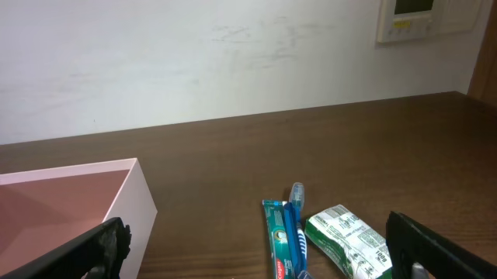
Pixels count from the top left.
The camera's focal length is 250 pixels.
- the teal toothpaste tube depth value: 329 millimetres
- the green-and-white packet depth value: 244 millimetres
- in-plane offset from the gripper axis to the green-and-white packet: 103 millimetres right, 124 millimetres down
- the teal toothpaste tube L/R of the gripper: right
